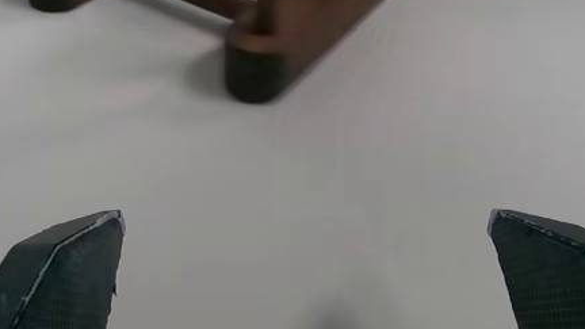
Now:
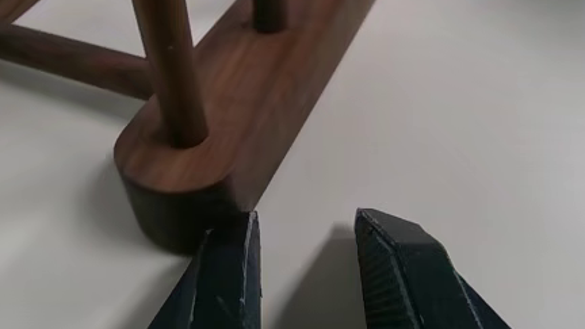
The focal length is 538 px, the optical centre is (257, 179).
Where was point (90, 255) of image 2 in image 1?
[189, 100]
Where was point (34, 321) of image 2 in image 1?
[155, 124]
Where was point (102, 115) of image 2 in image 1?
[200, 29]
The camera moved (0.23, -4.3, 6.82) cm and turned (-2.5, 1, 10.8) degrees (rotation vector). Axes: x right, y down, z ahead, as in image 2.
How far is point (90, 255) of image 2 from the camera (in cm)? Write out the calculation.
Match in image 1: (189, 100)
Lens distortion: small
With the camera's turn undone = (189, 100) rotated by (2.5, -1, -10.8) degrees = (163, 91)
Disparity in y = 91 - 255 = -164 px
Pixels from centre = 91 - 179 = -88 px
Depth = (focal length * move down - pixels from centre * move ahead) / disparity = (538 * (-4.3) - (-88) * 6.82) / (-164) = (-2313.4 - (-600.16)) / (-164) = -1713.24 / (-164) = 10.4 cm
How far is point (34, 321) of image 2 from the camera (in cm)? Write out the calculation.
Match in image 1: (155, 124)
Lens distortion: small
With the camera's turn undone = (155, 124) rotated by (2.5, -1, -10.8) degrees = (134, 121)
Disparity in y = 121 - 321 = -200 px
Pixels from centre = 121 - 179 = -58 px
Depth = (focal length * move down - pixels from centre * move ahead) / disparity = (538 * (-4.3) - (-58) * 6.82) / (-200) = (-2313.4 - (-395.56)) / (-200) = -1917.84 / (-200) = 9.6 cm
